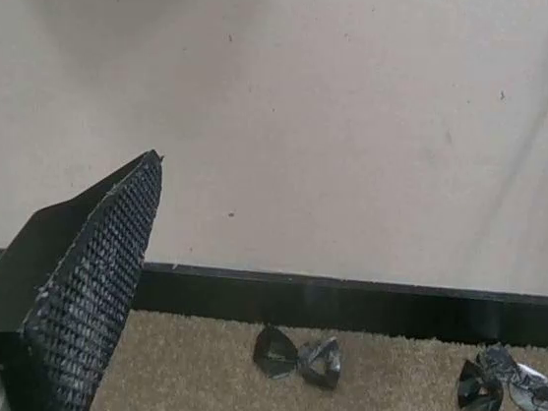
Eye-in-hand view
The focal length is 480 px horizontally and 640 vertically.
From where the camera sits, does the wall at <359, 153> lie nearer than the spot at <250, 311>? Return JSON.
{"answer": true}
